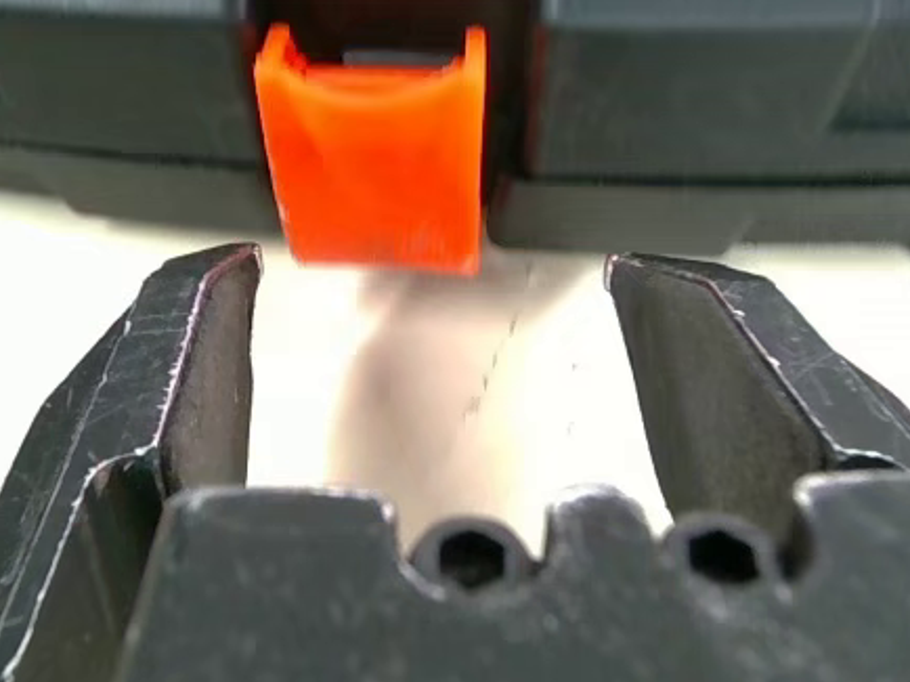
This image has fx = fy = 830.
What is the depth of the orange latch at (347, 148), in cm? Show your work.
True size ≈ 2.6 cm
Edge pixels: (265, 147), (483, 151)
Apparent size = √((483 - 265)² + (151 - 147)²) = 218 px
Distance = focal length · true size / apparent size = 830 · 2.6 / 218 = 9.9 cm
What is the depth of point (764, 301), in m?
0.081
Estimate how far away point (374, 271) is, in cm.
14.1
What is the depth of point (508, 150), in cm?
11.2
